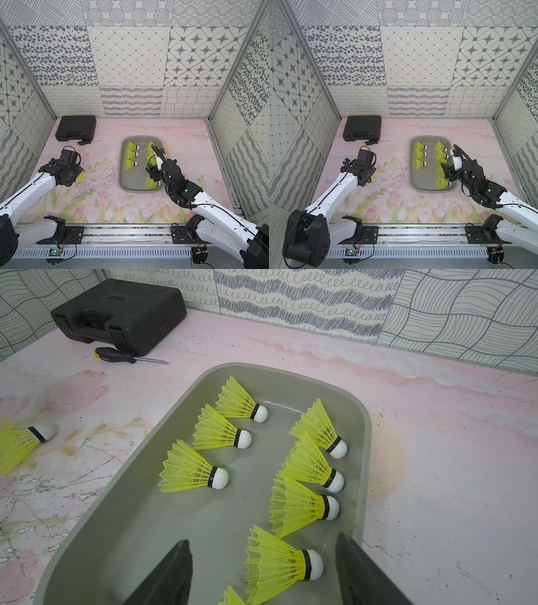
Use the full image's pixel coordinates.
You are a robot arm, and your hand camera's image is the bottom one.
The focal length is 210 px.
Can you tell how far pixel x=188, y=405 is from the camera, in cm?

30.7 cm or so.

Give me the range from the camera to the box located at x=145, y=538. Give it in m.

The depth is 0.256 m.

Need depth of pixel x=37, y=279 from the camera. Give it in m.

0.496 m from the camera.

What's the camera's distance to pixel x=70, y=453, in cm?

32.2 cm from the camera.

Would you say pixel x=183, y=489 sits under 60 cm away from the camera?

yes

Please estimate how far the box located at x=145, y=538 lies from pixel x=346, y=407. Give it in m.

0.303 m or so.

